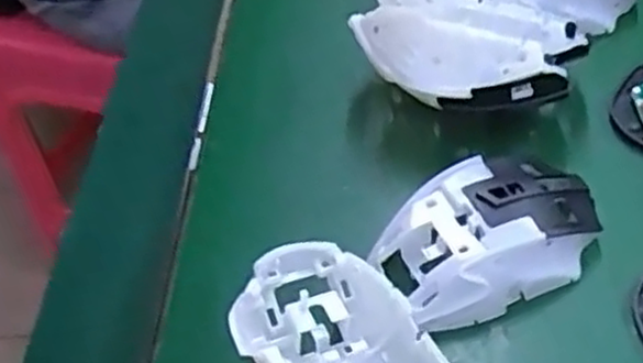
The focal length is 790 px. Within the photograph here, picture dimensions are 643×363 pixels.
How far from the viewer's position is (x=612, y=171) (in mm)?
383

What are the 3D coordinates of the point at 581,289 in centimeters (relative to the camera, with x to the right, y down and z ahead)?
(11.9, 4.9, 34.4)

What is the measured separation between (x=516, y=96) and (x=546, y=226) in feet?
0.243

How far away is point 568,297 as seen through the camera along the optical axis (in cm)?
34.3

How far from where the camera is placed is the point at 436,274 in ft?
1.092

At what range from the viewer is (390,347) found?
0.328 meters

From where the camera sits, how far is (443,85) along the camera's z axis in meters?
0.381

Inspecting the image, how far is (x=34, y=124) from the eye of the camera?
4.063 feet

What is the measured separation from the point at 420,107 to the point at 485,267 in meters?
0.125

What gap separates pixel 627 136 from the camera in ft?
1.293

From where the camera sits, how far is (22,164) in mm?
1439

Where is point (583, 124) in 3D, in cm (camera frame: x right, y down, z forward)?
(14.1, -3.1, 41.2)

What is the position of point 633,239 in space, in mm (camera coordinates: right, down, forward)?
(146, 27, 350)

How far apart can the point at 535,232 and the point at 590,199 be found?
1.93 inches

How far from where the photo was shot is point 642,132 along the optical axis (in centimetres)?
39.0
